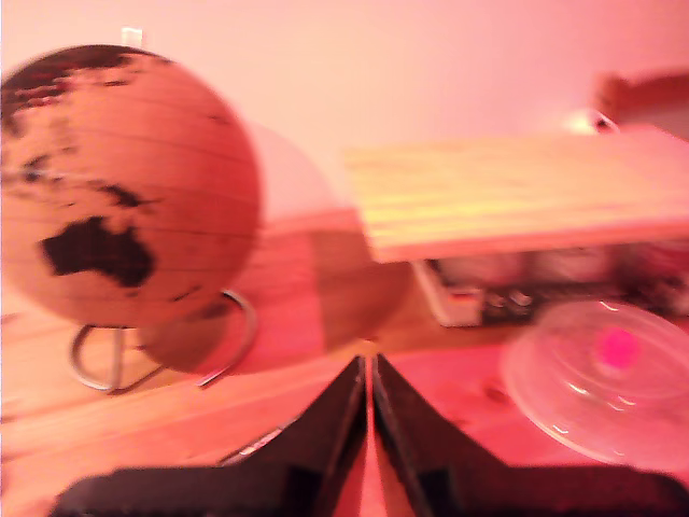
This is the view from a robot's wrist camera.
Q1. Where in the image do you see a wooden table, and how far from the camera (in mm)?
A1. (173, 404), 473 mm

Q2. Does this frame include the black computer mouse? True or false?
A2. False.

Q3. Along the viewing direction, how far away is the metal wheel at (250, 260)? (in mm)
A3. No metal wheel visible.

